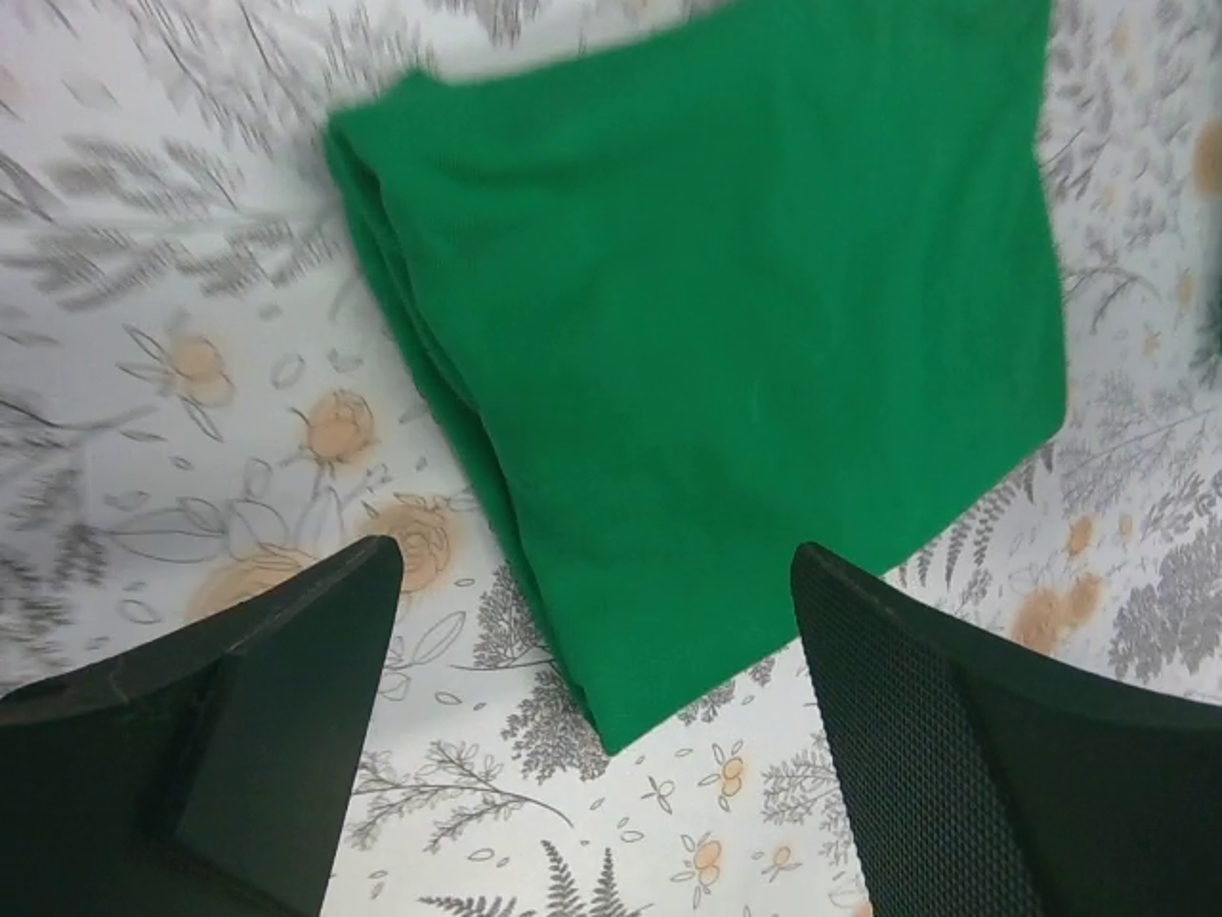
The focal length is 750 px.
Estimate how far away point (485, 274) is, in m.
0.184
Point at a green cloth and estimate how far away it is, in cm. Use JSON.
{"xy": [715, 277], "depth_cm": 21.7}
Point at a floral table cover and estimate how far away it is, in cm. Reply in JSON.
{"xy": [214, 419], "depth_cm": 18.8}
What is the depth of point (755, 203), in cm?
21.8
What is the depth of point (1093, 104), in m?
0.334
